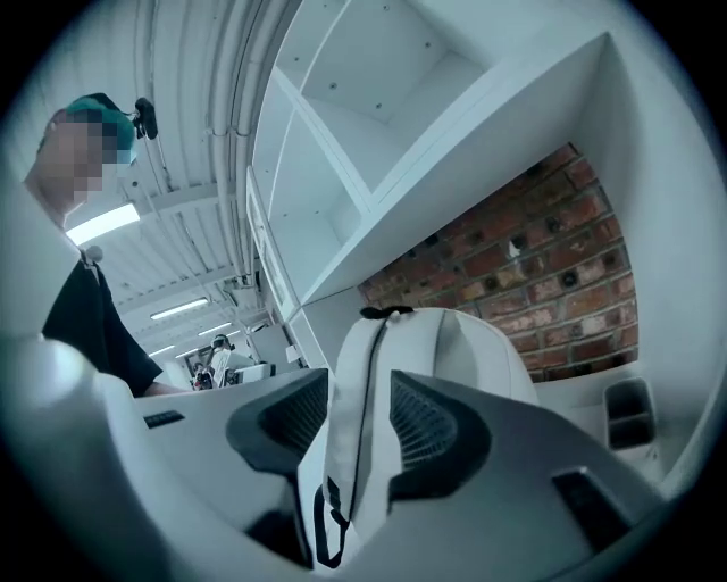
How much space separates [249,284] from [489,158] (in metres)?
3.787

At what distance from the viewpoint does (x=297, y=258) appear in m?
0.553

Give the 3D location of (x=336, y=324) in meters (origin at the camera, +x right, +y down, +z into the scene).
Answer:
(-0.082, 0.124, 0.551)

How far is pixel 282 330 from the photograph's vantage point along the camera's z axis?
8.510ft

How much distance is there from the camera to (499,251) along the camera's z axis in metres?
0.325

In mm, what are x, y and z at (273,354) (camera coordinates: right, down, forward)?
(-1351, 1027, 2353)

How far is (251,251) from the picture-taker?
219.2 cm

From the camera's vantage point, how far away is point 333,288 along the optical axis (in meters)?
0.463

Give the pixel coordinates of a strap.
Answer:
(343, 456)

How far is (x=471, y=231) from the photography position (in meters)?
0.359

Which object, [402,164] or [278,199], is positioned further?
[278,199]

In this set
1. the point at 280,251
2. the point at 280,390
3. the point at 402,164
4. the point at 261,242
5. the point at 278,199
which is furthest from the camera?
the point at 261,242

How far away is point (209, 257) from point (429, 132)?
3.419 m

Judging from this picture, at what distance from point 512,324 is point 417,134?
1.670ft

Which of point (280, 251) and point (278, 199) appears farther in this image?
point (280, 251)

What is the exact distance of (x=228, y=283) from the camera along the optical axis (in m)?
3.097

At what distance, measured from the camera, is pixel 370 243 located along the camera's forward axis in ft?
0.836

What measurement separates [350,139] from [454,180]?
0.166 m
